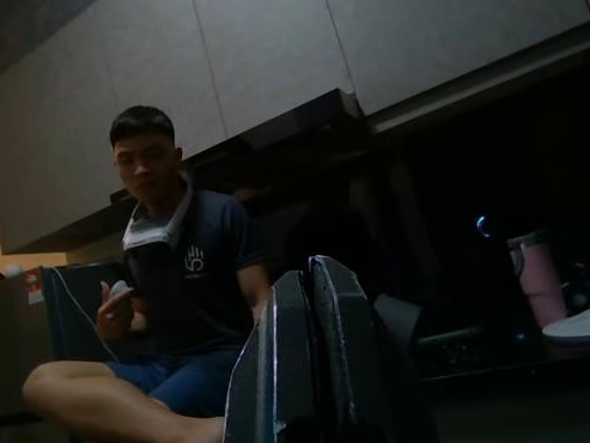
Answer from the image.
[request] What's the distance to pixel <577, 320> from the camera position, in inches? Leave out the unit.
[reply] 40.4
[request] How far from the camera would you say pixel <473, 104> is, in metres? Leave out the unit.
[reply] 1.192
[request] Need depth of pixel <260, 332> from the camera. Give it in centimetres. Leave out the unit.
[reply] 8.4
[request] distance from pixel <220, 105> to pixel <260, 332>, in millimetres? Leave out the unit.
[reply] 1393
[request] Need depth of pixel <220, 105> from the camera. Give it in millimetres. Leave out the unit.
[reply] 1411
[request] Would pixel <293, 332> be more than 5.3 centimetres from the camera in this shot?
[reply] Yes
